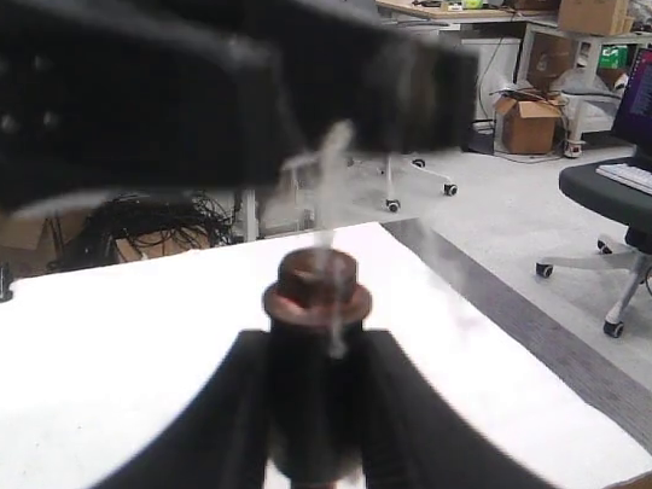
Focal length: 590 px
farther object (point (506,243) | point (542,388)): Point (506,243).
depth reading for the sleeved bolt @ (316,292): 0.107 metres.
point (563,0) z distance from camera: 3.198 metres.
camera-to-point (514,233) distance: 2.446 metres.
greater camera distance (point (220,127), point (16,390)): Point (16,390).
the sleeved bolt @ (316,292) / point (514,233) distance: 2.464 metres.
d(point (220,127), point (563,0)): 3.616 metres.
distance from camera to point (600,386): 0.610 metres.
